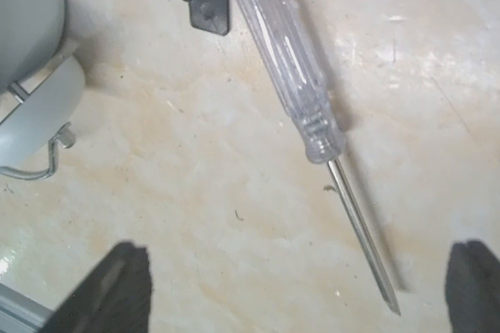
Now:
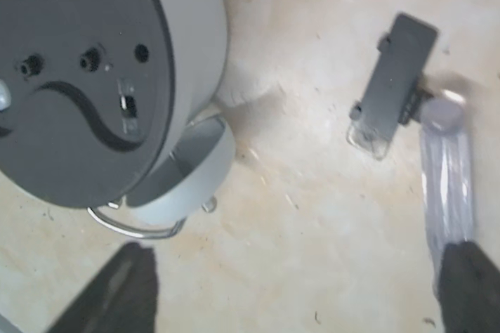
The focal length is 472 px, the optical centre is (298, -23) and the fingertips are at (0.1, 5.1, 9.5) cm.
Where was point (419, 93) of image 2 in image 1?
out of view
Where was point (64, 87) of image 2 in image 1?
out of view
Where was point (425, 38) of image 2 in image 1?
out of view
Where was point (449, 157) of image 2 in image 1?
[260, 4]
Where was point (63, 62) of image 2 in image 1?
out of view
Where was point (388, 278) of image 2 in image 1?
[279, 155]
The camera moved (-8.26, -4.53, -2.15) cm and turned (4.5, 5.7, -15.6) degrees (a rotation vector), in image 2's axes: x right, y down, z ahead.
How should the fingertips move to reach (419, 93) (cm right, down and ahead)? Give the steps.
Same point in image 1: out of view, so can't triangulate
Estimated depth ≈ 17.7 cm
Right of the camera ≈ 4.5 cm
Down from the camera ≈ 4.0 cm
From the fingertips = (right, down, depth) - fingertips = (4.5, 4.0, 17.7) - (0.1, 5.1, 9.5) = (4.4, -1.1, 8.2) cm
Between the fingers? no
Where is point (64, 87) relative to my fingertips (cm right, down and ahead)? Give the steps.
Same point in image 1: out of view, so can't triangulate
Estimated depth ≈ 18.1 cm
Right of the camera ≈ -8.9 cm
Down from the camera ≈ 3.9 cm
From the fingertips = (right, down, depth) - fingertips = (-8.9, 3.9, 18.1) - (0.1, 5.1, 9.5) = (-9.0, -1.2, 8.6) cm
Between the fingers? no
